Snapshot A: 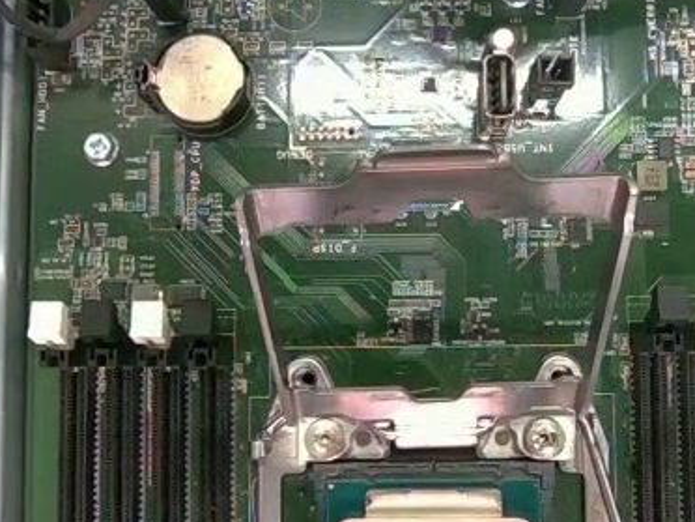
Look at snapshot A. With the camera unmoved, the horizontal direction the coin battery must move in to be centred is right.
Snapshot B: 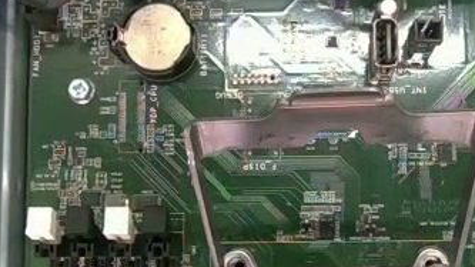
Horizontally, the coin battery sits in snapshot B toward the left.
